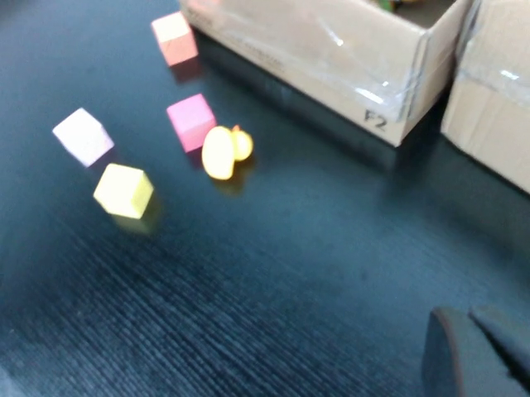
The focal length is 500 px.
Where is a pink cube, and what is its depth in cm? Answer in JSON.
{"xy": [192, 117], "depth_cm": 49.9}
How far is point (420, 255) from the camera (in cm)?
43.5
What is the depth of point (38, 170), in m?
0.518
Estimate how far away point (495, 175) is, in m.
0.469
